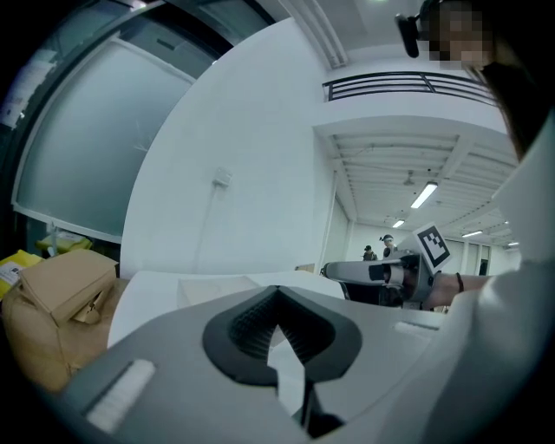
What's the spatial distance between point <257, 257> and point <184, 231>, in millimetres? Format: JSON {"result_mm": 524}
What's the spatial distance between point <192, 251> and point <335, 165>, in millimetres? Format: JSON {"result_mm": 2409}
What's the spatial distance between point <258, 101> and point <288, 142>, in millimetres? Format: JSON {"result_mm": 421}
